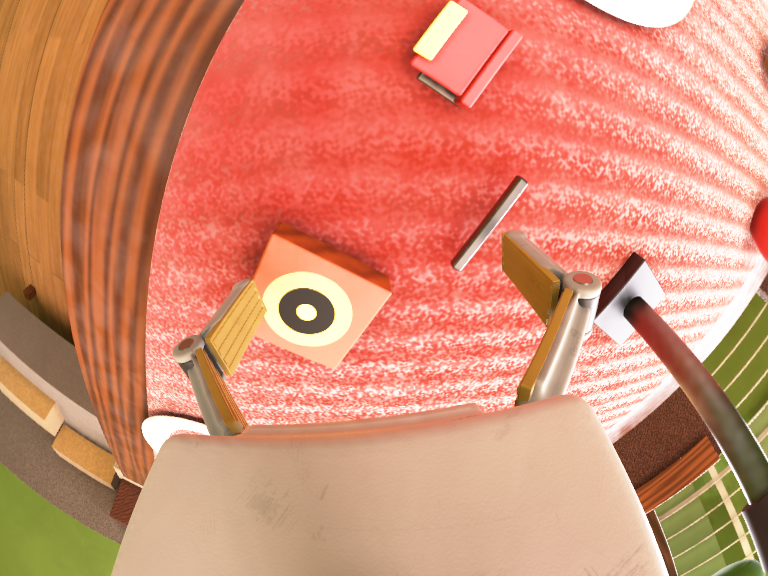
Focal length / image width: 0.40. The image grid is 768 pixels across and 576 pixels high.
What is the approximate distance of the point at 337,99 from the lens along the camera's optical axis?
0.523 ft

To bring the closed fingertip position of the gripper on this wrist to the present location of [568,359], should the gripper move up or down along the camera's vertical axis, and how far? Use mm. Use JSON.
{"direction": "down", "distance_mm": 31}

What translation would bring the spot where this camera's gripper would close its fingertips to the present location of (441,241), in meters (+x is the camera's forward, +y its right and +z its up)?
(0.042, 0.045, 0.024)

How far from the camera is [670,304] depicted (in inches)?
10.48

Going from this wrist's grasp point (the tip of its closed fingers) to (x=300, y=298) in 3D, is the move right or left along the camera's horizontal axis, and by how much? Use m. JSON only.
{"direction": "left", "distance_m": 0.054}

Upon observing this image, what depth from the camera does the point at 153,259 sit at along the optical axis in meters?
0.207

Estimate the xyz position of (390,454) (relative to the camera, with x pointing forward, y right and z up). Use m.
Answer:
(0.046, 0.001, -0.028)

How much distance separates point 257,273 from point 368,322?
86 millimetres

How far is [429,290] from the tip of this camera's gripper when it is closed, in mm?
76

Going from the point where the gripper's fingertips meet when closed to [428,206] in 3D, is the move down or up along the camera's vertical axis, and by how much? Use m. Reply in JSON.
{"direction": "up", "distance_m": 0.046}

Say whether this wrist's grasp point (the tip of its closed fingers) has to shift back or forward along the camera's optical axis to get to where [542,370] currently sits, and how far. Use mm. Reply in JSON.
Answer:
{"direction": "back", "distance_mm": 97}

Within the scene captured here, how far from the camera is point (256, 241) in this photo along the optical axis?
0.207m

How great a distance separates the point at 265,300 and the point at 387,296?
0.087 m

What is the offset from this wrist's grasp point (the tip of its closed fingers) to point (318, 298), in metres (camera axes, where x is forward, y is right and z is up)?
(0.037, -0.041, -0.016)

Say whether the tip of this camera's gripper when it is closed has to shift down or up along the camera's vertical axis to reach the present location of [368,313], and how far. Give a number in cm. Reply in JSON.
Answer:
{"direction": "down", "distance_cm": 2.7}

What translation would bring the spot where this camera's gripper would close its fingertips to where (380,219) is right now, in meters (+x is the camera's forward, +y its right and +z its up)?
(0.032, 0.002, 0.038)

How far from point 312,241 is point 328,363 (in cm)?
10.2

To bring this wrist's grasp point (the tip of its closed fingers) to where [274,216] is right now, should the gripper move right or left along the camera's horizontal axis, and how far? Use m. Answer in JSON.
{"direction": "left", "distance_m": 0.071}

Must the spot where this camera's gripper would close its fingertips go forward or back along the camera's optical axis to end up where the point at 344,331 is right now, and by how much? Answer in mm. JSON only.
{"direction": "forward", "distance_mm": 54}

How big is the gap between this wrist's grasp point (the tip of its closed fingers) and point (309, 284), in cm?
5.6
